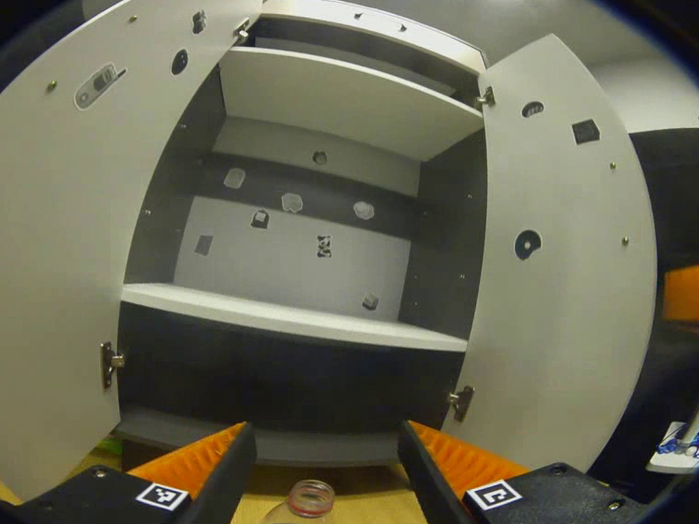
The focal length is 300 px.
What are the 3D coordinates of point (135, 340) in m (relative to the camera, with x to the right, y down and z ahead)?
(-0.294, 0.117, 0.315)

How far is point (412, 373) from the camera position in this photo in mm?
488

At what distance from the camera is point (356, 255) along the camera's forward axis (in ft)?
2.09

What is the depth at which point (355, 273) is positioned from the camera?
635 mm

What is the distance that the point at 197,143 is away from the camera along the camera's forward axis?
1.451 ft

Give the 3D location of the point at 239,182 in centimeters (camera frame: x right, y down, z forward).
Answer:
(-22.4, -19.1, 56.3)

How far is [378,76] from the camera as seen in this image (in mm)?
411

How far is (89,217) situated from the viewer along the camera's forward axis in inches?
6.72

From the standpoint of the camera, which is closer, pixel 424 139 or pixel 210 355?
pixel 210 355

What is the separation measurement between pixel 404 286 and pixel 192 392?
50.4 cm

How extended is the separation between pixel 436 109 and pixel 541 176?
26.4cm

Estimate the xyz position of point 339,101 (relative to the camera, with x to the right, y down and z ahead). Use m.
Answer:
(-0.014, -0.358, 0.499)

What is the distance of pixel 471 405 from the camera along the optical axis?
1.084ft

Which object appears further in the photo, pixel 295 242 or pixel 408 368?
pixel 295 242

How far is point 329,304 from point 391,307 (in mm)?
149

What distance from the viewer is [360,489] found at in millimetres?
359

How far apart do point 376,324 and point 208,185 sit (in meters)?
0.46

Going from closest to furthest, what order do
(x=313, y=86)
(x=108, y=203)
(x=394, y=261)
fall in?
(x=108, y=203), (x=313, y=86), (x=394, y=261)

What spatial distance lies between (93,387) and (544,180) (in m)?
0.58

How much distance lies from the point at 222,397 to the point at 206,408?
0.06 metres

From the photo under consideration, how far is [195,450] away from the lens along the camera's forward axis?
0.294 ft

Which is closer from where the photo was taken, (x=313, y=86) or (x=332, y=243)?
(x=313, y=86)

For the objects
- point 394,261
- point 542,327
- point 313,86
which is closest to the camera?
point 542,327
